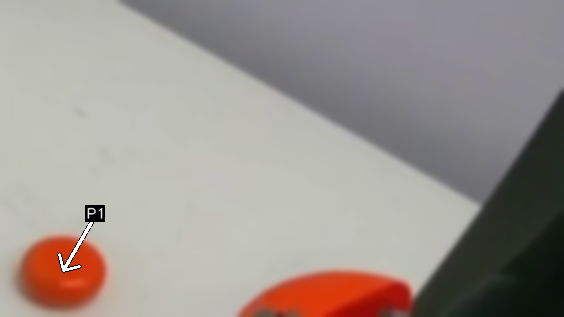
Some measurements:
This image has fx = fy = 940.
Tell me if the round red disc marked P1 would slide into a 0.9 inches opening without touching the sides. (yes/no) no
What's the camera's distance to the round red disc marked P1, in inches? 21.4
